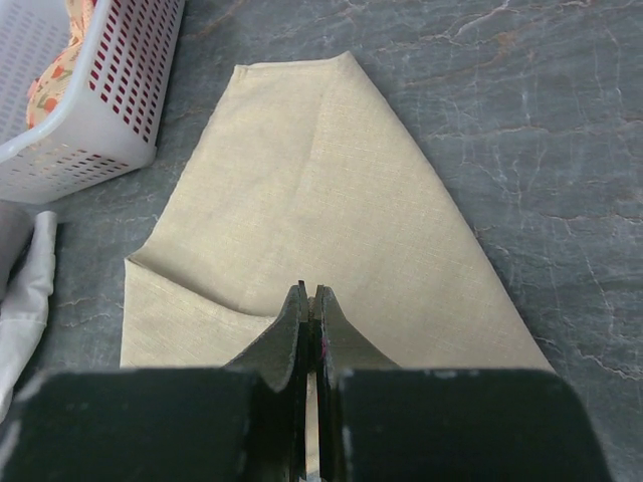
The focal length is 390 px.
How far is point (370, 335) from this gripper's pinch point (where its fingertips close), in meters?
0.08

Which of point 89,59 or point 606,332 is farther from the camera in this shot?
point 89,59

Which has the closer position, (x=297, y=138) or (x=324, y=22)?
(x=297, y=138)

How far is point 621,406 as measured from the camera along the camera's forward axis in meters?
0.16

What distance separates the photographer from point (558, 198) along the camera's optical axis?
0.661 feet

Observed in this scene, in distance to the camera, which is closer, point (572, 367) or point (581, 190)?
point (572, 367)

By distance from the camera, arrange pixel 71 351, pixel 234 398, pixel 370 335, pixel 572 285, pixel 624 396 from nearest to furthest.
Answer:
1. pixel 234 398
2. pixel 624 396
3. pixel 572 285
4. pixel 370 335
5. pixel 71 351

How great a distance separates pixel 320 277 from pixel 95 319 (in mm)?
223

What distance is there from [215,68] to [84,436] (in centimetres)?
42.1

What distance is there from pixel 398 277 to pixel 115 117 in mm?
273

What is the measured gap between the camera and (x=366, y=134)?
0.27 metres

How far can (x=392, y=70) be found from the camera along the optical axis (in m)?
0.29

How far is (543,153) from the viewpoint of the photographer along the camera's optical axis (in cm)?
21.4

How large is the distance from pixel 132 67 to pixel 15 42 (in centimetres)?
26.0

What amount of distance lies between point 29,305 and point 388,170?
34.7 cm

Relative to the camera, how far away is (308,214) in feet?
0.89

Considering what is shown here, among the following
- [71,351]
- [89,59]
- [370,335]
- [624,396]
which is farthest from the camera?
[71,351]

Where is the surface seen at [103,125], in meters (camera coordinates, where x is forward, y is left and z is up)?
(0.321, 0.178, 0.096)

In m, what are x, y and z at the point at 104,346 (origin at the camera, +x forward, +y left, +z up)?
(0.324, 0.178, -0.087)

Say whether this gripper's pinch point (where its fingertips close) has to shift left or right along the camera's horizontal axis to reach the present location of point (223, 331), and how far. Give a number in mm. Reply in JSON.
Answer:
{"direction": "left", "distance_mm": 64}

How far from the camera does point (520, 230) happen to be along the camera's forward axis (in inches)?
8.05

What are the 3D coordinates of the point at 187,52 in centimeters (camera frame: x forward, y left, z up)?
(43.4, 14.7, 21.1)

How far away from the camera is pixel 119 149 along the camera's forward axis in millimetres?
346

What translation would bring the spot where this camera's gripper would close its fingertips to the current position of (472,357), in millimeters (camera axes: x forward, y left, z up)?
(39, -75, -35)

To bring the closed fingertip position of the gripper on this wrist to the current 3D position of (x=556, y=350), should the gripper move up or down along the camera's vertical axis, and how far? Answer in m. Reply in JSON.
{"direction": "down", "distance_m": 0.030}

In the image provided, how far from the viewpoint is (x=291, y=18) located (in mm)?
367

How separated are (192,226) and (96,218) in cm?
14.6
